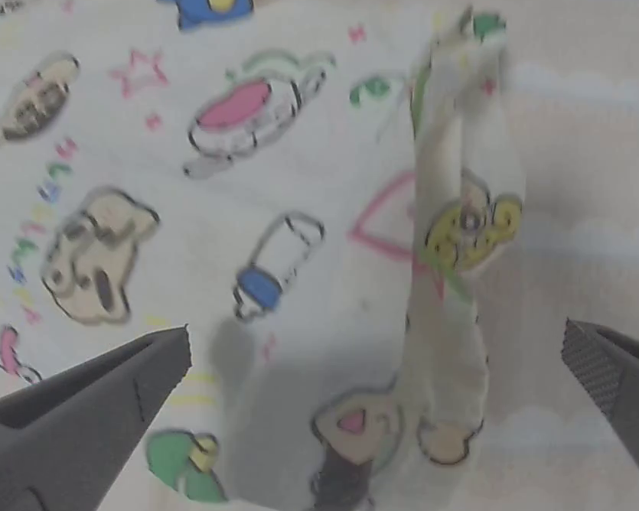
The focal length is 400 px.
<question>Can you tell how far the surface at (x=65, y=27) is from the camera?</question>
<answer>The camera sees the surface at (x=65, y=27) at a depth of 14.6 cm.</answer>
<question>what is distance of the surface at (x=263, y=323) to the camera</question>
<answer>From the viewpoint of this photo, the surface at (x=263, y=323) is 12.0 cm away.</answer>
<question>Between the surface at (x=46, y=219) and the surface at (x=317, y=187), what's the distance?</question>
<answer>The distance separating the surface at (x=46, y=219) and the surface at (x=317, y=187) is roughly 10.3 cm.</answer>
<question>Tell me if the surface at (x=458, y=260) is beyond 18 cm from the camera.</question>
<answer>No</answer>
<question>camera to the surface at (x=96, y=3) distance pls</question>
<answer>The distance from the camera to the surface at (x=96, y=3) is 14.2 cm.</answer>
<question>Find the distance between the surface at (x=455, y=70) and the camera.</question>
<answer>The range from the camera to the surface at (x=455, y=70) is 13.6 cm.</answer>
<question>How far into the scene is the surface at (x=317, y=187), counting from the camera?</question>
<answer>Looking through the camera, the surface at (x=317, y=187) is about 12.7 cm away.</answer>
